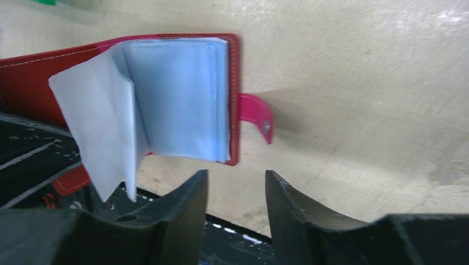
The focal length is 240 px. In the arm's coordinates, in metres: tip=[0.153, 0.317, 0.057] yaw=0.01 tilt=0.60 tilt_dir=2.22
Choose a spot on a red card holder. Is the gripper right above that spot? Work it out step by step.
Red card holder: pixel (28, 101)
Spot straight below the gripper: (260, 149)
Error right in the picture ≈ -0.119 m
Error up in the picture ≈ 0.046 m
Picture right, in the arm's axes = (cos(yaw), sin(yaw)) = (cos(0.01), sin(0.01)) = (1.000, 0.010)
Picture up, in the arm's axes = (-sin(yaw), cos(yaw)) = (-0.010, 1.000)
Move = error right · picture right + error up · picture up = -0.119 · (1.000, 0.010) + 0.046 · (-0.010, 1.000) = (-0.119, 0.045) m
Goal = tip + move = (0.153, 0.317) + (-0.119, 0.045) = (0.034, 0.362) m
Distance to move = √((-0.119)² + 0.045²) = 0.127 m
Lined up (within 0.02 m)? 0.127 ≥ 0.02, so no
